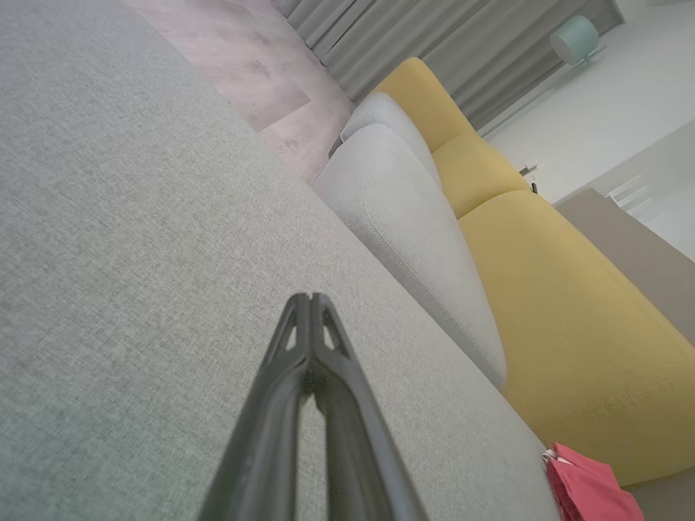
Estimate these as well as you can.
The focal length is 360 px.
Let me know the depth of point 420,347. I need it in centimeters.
roughly 36.0 cm

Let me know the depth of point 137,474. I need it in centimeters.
roughly 11.2 cm

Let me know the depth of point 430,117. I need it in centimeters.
roughly 270.3 cm

